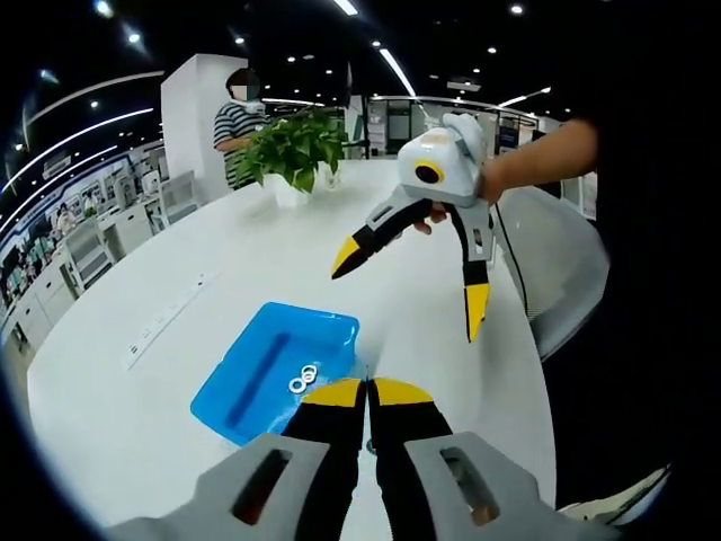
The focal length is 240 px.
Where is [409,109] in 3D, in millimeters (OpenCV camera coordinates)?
(1106, -4045, 4898)

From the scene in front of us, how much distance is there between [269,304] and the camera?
0.27 metres

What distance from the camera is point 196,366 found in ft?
0.79

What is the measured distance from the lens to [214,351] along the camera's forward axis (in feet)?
0.88

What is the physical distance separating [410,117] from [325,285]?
615.8 cm

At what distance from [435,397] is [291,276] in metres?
0.31

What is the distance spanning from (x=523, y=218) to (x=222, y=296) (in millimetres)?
649

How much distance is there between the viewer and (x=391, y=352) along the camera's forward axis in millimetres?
274

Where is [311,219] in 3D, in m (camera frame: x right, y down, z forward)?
(-0.152, -0.148, 0.652)

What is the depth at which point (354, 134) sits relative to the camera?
1.80m

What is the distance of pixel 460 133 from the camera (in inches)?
6.87

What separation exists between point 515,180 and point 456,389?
0.25m

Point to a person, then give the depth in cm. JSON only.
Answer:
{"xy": [238, 118], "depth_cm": 115.1}

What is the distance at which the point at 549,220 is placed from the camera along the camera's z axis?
0.37 metres

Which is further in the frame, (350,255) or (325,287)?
(325,287)

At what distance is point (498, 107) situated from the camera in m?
3.98

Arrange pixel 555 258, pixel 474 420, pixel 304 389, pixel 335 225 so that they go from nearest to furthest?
pixel 474 420 → pixel 304 389 → pixel 555 258 → pixel 335 225

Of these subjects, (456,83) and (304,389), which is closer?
(304,389)
